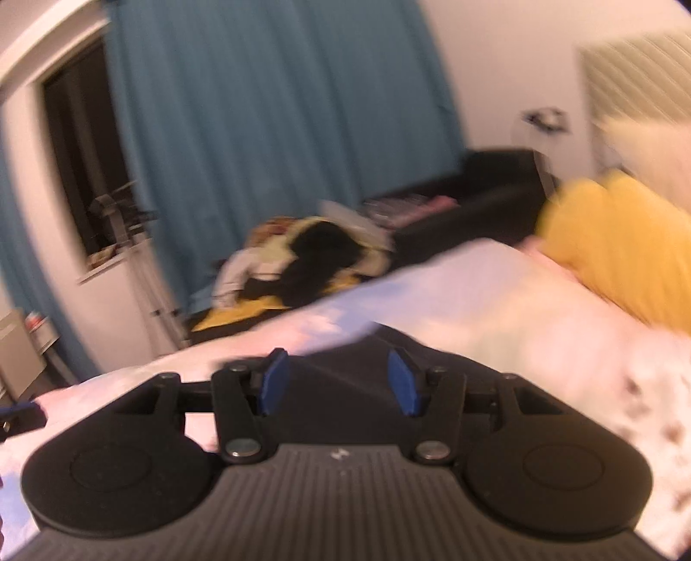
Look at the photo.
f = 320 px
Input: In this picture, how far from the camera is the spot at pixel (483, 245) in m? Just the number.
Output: 0.655
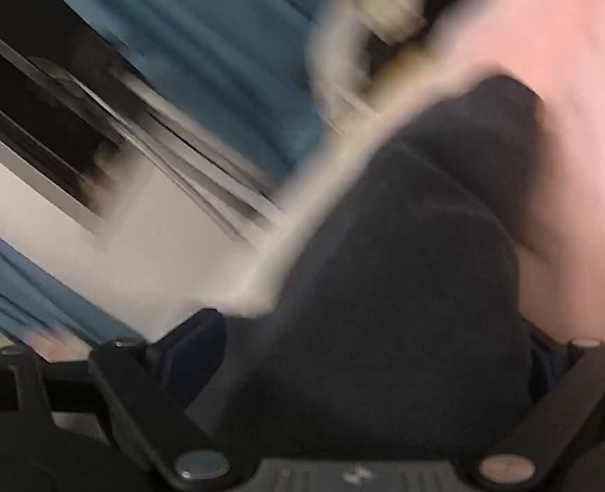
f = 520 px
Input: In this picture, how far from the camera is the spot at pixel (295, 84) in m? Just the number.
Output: 1.423
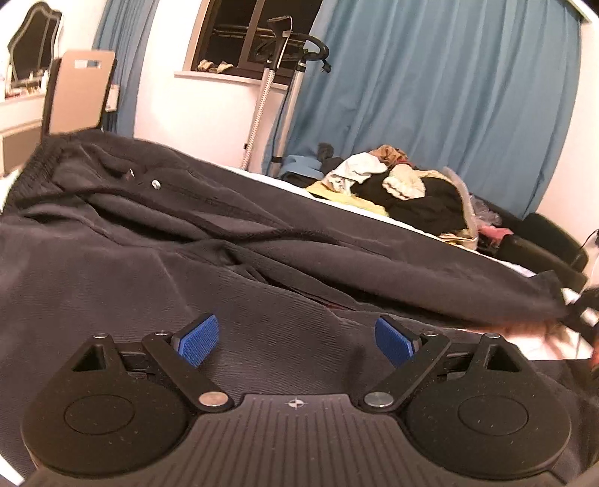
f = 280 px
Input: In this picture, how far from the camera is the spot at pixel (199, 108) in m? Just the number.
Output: 1.417
